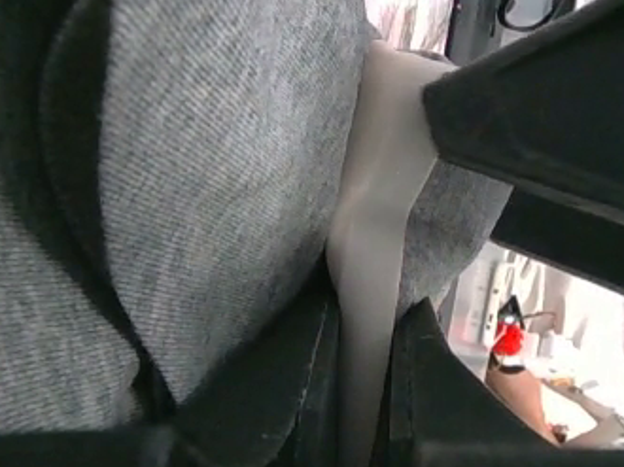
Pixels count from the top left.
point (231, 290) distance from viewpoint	11 centimetres
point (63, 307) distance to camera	9 centimetres
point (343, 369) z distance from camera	12 centimetres
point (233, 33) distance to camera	8 centimetres
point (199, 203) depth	9 centimetres
